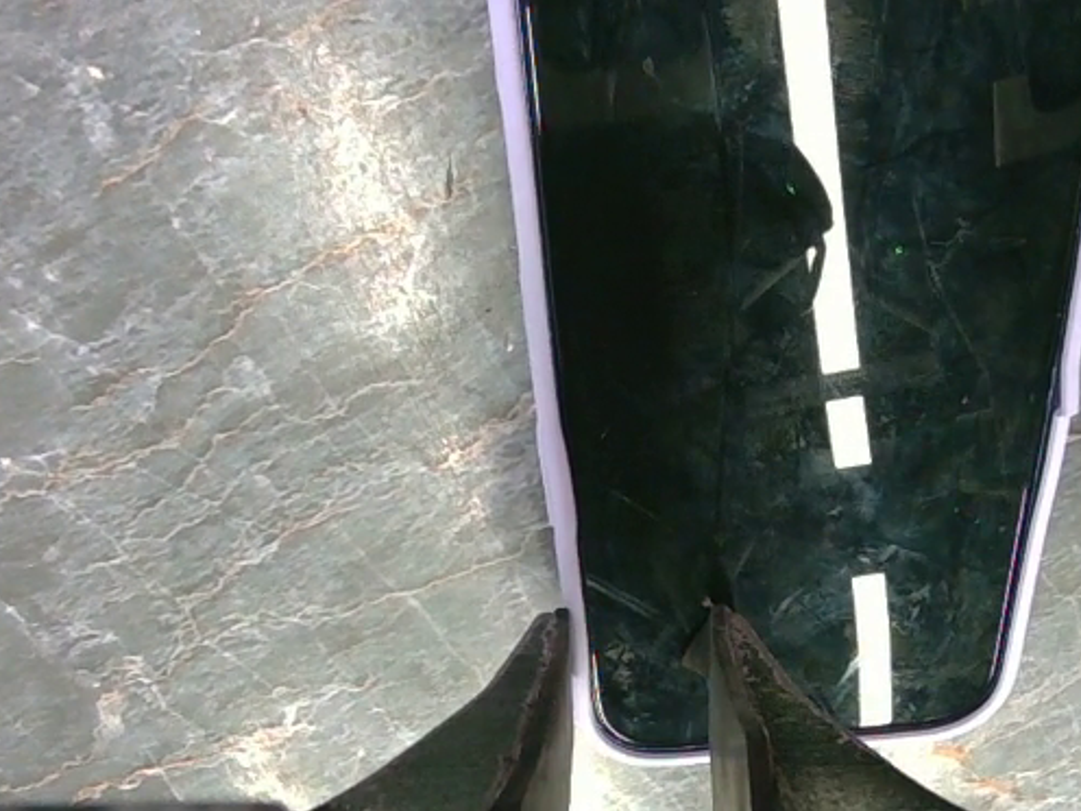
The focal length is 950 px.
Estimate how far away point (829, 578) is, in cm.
14.6
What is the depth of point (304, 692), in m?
0.166
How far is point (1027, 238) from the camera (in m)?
0.122
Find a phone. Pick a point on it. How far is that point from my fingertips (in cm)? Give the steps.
Where the fingertips would meet: pixel (646, 639), depth ≈ 14.9 cm
Phone: pixel (814, 168), depth ≈ 11.7 cm
Ahead = object depth − fingertip depth = 11.7 − 14.9 = -3.2 cm
Right of the fingertips ≈ 2.1 cm
Down from the fingertips ≈ -6.2 cm
Distance = √(ahead² + right² + down²) = √((-3.2)² + 2.1² + (-6.2)²) = 7.3 cm
